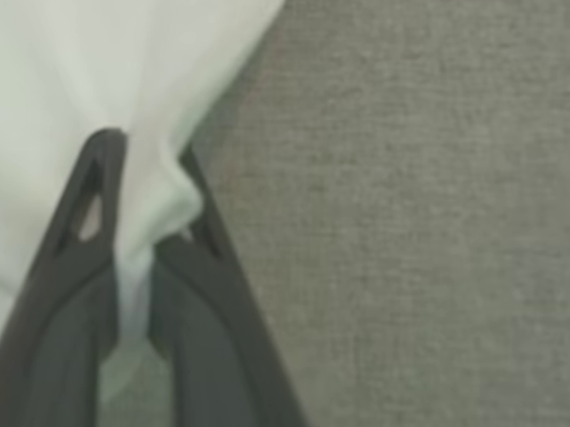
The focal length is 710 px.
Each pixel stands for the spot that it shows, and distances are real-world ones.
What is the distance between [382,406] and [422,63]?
2.94 inches

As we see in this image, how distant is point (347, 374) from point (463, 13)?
87mm

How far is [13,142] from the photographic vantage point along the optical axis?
0.409 ft

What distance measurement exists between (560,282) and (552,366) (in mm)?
17

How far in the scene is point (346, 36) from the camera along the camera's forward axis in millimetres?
165

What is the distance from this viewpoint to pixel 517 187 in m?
0.162

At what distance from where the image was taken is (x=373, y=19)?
0.167 m

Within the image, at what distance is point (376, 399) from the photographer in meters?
0.151

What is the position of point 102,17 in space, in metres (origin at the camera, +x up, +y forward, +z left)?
(0.039, 0.132, 0.036)

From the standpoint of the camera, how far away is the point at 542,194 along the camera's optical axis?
6.40 inches

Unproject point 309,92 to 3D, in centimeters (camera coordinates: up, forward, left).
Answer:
(2.8, 16.1, -0.5)

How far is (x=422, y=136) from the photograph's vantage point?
162mm

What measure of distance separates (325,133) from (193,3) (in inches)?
1.70

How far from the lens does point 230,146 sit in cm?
15.6

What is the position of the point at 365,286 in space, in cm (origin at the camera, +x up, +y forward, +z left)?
(-1.4, 15.4, -1.6)

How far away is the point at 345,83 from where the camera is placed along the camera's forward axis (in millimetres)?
162
